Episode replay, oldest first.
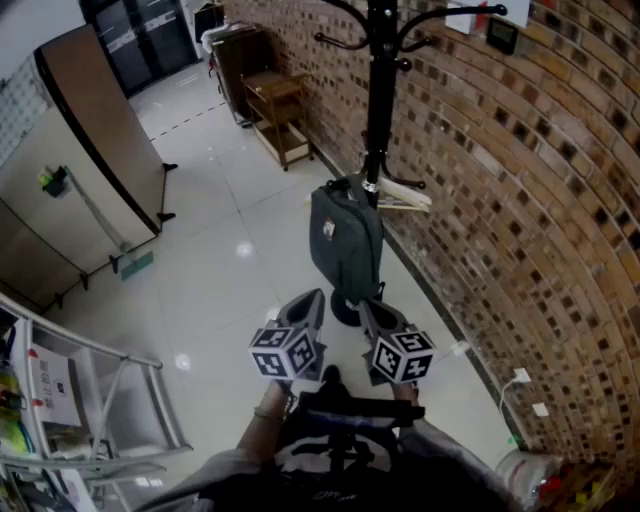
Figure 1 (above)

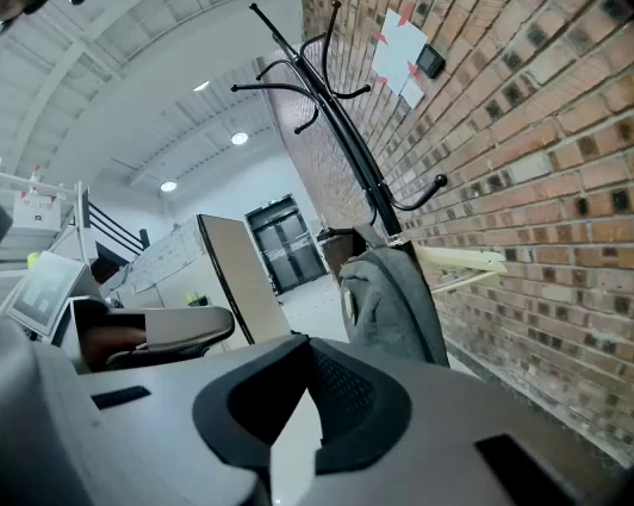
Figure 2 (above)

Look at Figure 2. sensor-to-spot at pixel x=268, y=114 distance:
4.33 meters.
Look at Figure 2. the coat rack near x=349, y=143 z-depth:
0.34 meters.
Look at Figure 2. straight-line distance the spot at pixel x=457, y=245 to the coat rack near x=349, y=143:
0.66 meters.
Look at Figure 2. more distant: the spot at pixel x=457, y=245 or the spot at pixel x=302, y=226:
The spot at pixel x=302, y=226.
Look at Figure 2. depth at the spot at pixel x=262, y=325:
1.76 meters.
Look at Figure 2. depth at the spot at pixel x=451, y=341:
0.95 meters.
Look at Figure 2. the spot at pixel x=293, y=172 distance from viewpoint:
5.13 meters.
